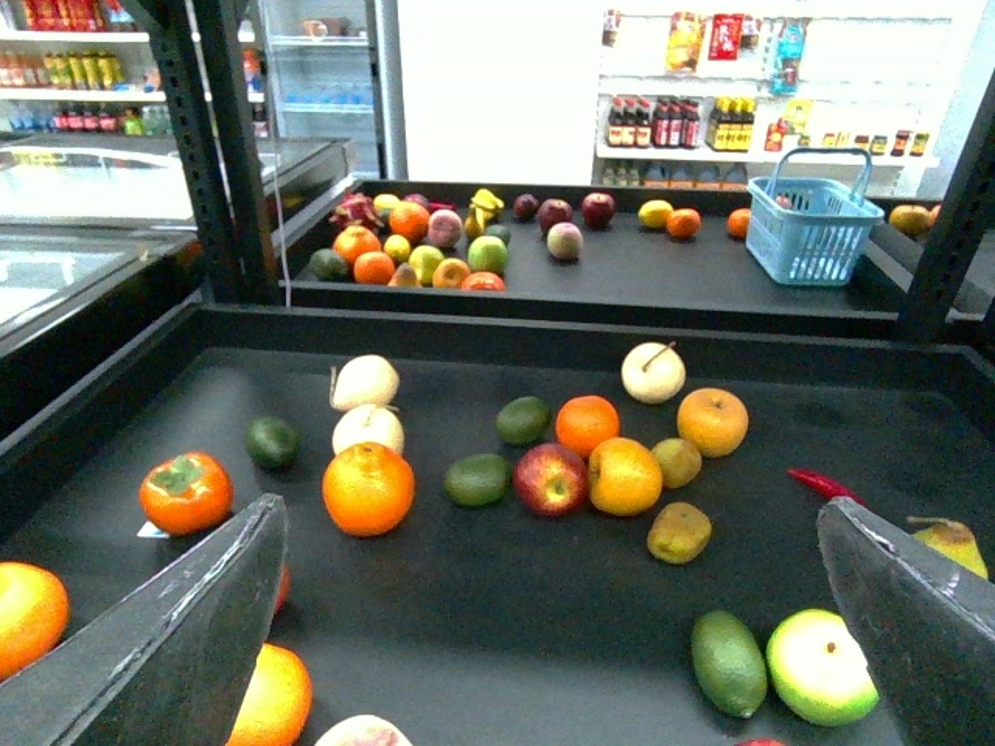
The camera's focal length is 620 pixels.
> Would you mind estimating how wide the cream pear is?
approx. 9.1 cm
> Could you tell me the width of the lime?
approx. 5.7 cm
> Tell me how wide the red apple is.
approx. 7.9 cm
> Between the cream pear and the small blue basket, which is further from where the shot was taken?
the small blue basket
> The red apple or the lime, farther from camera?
the red apple
